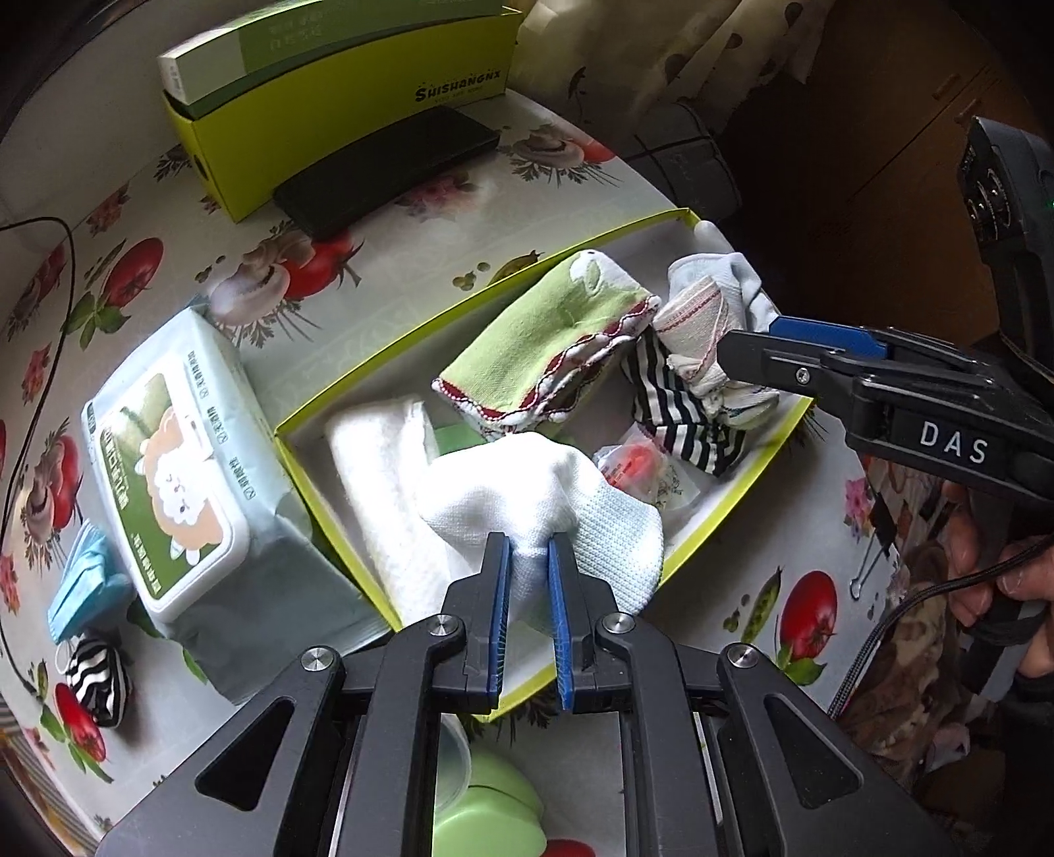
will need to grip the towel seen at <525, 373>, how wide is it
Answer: 5.1 cm.
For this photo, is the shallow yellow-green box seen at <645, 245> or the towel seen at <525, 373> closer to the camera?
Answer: The towel.
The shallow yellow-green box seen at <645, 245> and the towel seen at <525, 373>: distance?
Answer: 13.9 cm.
